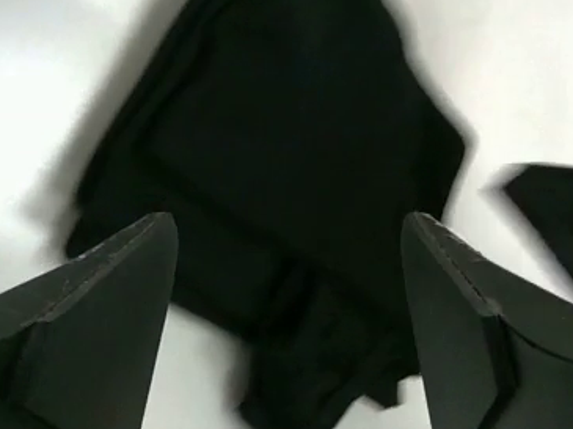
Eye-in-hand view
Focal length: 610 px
[request] How far in the gripper's pointing direction does the black garment near (280, 126) lie beyond the fingertips? A rough figure will do. Tell me briefly.
[reply] Roughly 0.09 metres.
